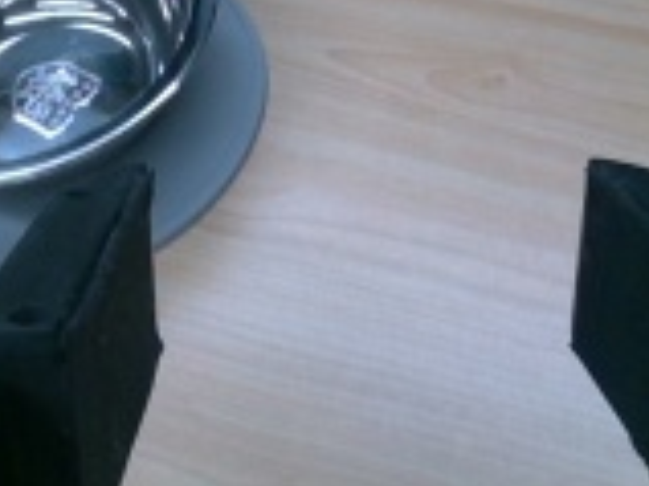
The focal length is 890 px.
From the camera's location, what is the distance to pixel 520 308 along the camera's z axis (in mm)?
280

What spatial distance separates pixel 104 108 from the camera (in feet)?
1.038

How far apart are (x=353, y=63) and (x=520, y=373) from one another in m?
0.131

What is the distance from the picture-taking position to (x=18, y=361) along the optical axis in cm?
6.9

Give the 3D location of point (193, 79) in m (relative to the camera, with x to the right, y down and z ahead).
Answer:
(-0.048, -0.060, 0.321)

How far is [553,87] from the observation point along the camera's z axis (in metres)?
0.320

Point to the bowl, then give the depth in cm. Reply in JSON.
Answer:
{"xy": [6, 22], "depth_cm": 33.1}

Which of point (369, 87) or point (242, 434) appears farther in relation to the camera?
point (369, 87)

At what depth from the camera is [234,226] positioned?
29.8 centimetres

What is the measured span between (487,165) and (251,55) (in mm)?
96

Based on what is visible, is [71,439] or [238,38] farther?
[238,38]

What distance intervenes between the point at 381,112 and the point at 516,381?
0.352 feet

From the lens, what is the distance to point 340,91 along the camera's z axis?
12.74 inches

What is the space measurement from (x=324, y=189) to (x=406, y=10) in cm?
8.8

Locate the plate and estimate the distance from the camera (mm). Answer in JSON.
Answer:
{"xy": [222, 112], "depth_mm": 314}

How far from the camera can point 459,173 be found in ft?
0.999

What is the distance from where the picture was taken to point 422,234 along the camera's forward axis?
0.294 m

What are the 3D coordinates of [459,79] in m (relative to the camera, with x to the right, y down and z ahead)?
(0.049, -0.060, 0.324)

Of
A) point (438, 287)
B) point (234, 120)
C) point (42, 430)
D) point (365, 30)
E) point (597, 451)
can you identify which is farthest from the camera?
point (365, 30)
